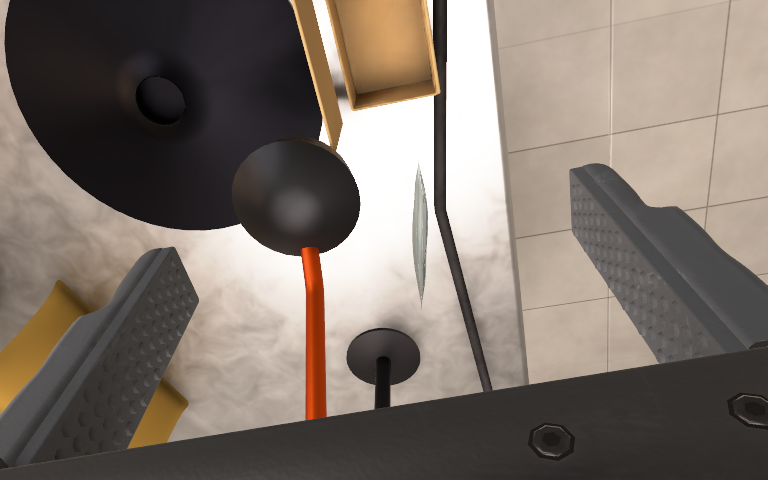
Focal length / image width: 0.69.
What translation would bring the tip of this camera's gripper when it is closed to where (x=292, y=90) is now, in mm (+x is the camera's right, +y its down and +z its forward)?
(-106, -179, 488)

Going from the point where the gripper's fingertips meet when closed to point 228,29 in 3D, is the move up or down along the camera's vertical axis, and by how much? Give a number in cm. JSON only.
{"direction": "up", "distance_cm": 23.7}

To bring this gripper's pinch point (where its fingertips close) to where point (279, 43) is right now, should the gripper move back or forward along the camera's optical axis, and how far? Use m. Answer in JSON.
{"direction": "forward", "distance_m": 0.461}

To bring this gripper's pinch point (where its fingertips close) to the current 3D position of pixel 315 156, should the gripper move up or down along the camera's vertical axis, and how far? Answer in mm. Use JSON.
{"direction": "up", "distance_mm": 73}

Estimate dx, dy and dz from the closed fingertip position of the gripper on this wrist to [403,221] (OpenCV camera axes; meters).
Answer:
(0.030, -0.025, 0.593)

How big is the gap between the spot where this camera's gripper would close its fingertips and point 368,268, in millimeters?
635

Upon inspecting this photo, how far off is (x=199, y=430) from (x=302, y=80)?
67.3cm

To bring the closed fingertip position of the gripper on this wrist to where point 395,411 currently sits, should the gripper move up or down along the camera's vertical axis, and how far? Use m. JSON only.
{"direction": "down", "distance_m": 0.021}

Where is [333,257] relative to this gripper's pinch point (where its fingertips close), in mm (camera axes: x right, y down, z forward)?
(-70, 26, 625)

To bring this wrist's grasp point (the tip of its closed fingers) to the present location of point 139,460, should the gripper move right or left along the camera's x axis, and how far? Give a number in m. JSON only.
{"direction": "left", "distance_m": 0.027}

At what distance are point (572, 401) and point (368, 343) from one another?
0.799m

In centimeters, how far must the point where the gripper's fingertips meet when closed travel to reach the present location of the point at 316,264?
36.1

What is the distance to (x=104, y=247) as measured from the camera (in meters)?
0.774

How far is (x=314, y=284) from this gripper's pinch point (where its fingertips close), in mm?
359

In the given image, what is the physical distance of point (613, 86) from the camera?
1488 millimetres

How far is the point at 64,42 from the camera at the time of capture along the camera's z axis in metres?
0.614

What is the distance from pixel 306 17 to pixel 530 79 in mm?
1151

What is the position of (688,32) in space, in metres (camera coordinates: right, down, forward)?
(0.804, -0.548, 1.414)

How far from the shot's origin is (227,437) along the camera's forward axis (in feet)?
0.220

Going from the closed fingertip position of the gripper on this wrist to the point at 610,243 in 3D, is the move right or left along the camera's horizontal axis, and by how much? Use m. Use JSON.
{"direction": "right", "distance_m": 0.054}
